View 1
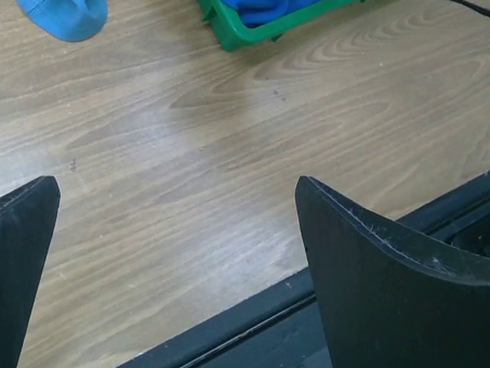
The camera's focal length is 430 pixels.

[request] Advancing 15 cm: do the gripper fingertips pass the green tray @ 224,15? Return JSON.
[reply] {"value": false}
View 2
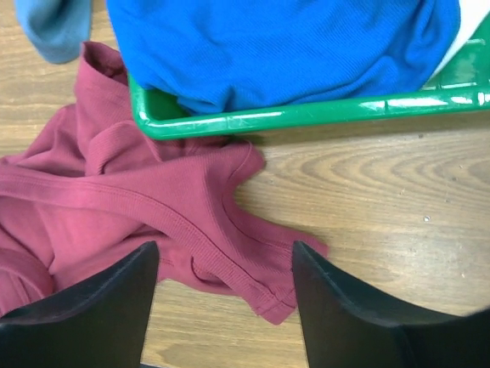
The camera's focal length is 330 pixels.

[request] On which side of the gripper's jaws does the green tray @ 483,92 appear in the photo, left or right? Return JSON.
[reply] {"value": "right"}
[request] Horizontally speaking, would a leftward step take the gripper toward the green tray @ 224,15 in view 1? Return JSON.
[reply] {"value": false}
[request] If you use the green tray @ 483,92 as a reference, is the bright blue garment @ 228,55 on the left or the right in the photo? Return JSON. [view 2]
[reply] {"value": "left"}
